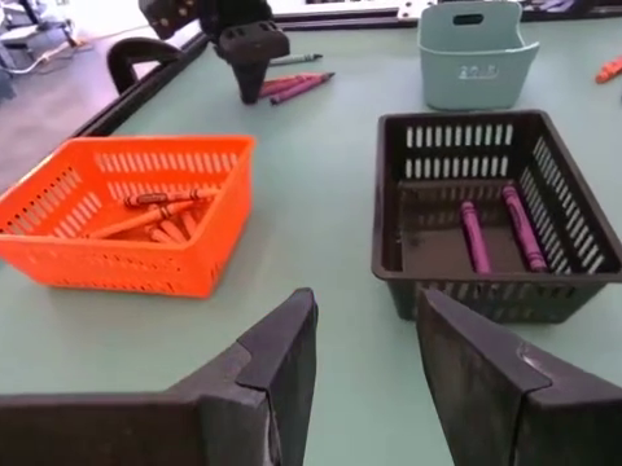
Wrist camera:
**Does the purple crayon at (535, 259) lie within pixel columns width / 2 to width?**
Yes.

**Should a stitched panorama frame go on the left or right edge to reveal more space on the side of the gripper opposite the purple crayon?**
Left.

